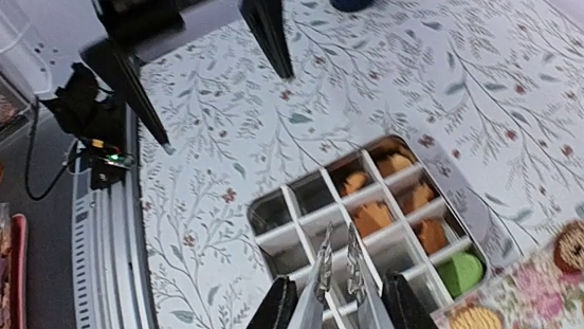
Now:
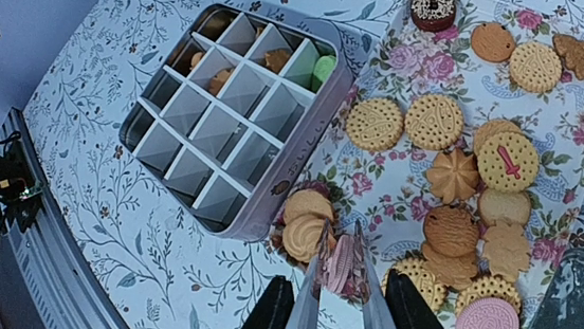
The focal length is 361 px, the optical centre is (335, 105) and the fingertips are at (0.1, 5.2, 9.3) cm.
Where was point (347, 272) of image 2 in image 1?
out of view
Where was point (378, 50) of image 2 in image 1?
[514, 268]
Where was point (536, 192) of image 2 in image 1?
out of view
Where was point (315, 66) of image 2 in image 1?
[460, 259]
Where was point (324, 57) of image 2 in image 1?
[471, 257]
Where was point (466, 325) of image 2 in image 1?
out of view
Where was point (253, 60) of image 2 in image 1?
[410, 224]
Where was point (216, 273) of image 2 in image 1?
out of view
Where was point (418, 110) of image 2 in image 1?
out of view
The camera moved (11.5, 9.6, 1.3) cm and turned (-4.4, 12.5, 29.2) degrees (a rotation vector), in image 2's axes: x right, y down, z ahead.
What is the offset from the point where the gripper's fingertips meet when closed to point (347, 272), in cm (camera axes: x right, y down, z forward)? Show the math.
Match in image 1: out of view, so can't triangulate
Depth ≈ 11.7 cm
Right of the camera ≈ 0.4 cm
Down from the camera ≈ 5.8 cm
From the fingertips = (right, down, depth) − fingertips = (0.4, 5.8, 11.7) − (0.1, 5.2, 9.3) = (0.3, 0.6, 2.4) cm
Between the fingers? no
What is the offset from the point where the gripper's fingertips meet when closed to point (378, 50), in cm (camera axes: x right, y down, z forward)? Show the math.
Match in image 1: (514, 268)
Lens distortion: too large to triangulate
Depth ≈ 32.5 cm
Right of the camera = (x − centre x) × depth ÷ focal length = (378 − 335) × 32.5 ÷ 361 = 3.9 cm
Down from the camera = (y − centre y) × depth ÷ focal length = (50 − 105) × 32.5 ÷ 361 = -5.0 cm
From the fingertips = (right, down, depth) − fingertips = (3.9, -5.0, 32.5) − (0.1, 5.2, 9.3) = (3.8, -10.2, 23.2) cm
Between the fingers? no
